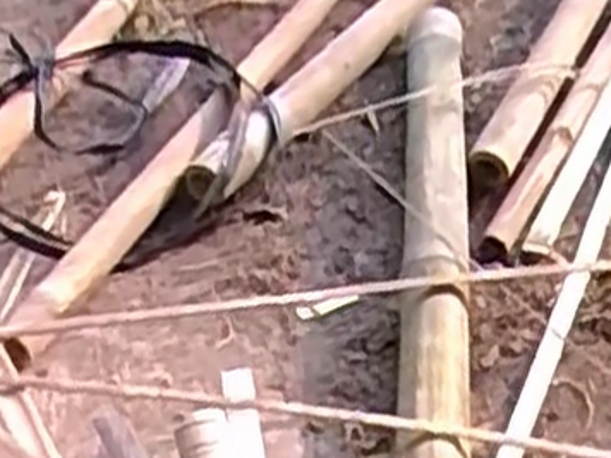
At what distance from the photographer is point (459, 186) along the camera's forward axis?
1.233 metres

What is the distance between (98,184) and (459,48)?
453 mm

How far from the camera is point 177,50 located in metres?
1.578

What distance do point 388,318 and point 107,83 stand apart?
56.7cm

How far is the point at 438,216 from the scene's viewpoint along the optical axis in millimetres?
1188

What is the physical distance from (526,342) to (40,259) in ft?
1.606

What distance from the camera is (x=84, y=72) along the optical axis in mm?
1535

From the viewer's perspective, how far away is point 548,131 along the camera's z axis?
1.356 metres

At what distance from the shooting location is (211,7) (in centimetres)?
159.8

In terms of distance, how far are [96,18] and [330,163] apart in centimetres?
38.3

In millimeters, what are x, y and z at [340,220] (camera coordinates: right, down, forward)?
(38, -9, 1328)

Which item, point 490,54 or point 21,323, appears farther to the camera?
point 490,54

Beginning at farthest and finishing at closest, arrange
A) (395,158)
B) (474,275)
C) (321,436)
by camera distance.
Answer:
(395,158)
(474,275)
(321,436)

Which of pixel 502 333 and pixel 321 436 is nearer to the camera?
pixel 321 436

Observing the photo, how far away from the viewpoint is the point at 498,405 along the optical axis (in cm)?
108.5

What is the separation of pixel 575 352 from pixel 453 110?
33.8cm

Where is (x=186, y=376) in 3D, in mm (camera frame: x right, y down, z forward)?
(-106, 132, 1093)

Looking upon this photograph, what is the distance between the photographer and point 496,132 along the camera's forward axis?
1326mm

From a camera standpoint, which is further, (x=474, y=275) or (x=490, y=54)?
(x=490, y=54)

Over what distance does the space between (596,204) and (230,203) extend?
0.388 metres

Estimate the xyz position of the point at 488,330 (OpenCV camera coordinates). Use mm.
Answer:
(173, 96, 1143)

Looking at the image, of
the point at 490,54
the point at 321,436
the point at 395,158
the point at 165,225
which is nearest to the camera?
the point at 321,436

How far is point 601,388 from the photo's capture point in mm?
1092
